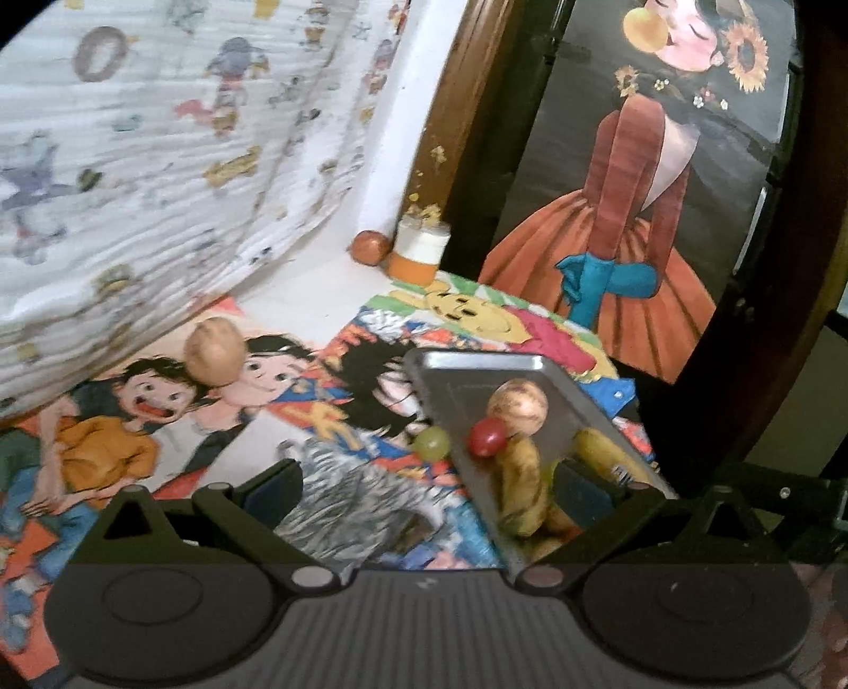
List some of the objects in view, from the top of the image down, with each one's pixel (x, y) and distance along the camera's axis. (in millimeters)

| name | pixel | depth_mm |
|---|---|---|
| brown round fruit | [369, 248] | 629 |
| white orange jar | [417, 254] | 594 |
| painting of woman | [602, 255] | 816 |
| brown round fruit | [215, 353] | 257 |
| metal tray | [455, 389] | 388 |
| brown round fruit | [522, 406] | 318 |
| green grape | [432, 444] | 281 |
| yellow banana | [590, 446] | 324 |
| yellow banana | [524, 493] | 244 |
| crumpled gray cloth | [350, 511] | 224 |

